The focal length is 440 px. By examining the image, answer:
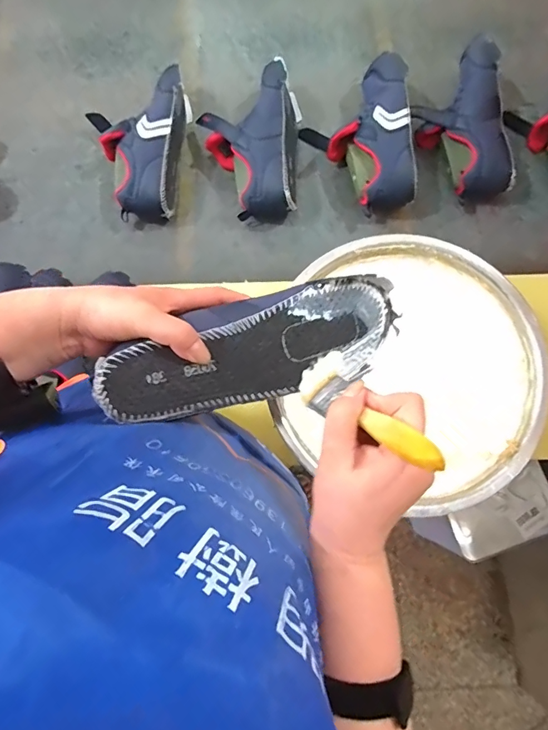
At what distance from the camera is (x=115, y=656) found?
15.9 cm

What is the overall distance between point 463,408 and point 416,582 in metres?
0.946

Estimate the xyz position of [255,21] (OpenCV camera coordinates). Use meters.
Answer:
(-0.034, -0.644, 0.817)

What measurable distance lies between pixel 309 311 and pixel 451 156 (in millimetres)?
523

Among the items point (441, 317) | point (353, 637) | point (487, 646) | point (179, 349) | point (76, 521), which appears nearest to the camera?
point (76, 521)

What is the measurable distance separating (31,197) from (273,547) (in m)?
0.749

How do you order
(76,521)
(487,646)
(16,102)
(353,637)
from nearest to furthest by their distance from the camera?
(76,521)
(353,637)
(16,102)
(487,646)

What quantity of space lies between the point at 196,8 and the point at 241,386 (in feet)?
2.776

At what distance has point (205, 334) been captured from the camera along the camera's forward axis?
0.350 meters

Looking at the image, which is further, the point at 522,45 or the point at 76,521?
the point at 522,45

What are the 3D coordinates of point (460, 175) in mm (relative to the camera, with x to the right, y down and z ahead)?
(301, -306, 705)

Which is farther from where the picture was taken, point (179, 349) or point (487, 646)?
point (487, 646)

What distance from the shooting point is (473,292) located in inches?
22.62

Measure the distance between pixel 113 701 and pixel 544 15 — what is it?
3.970 feet

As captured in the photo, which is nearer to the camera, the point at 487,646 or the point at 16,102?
the point at 16,102

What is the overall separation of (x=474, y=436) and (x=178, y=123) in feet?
2.085

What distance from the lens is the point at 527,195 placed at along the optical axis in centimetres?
75.0

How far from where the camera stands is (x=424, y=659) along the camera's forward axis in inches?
49.03

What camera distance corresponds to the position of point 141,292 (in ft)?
1.179

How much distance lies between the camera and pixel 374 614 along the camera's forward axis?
0.952 ft

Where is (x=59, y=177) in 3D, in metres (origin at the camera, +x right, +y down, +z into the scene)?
(-0.369, -0.324, 0.754)

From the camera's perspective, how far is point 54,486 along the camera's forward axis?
0.228m

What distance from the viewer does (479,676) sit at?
123.5cm
